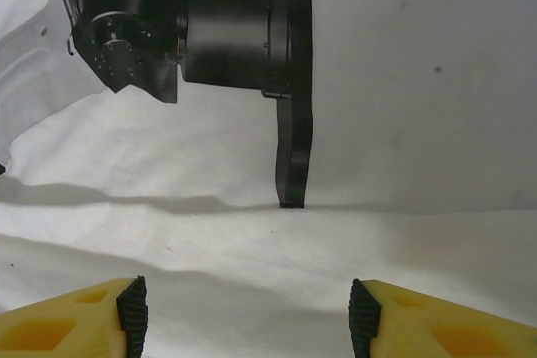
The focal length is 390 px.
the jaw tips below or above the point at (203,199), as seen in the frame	below
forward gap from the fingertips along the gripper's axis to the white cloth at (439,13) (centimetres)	2.8
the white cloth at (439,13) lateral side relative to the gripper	right
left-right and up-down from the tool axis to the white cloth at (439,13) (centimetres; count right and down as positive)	4.4, -6.2
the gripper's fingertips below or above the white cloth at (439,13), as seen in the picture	below
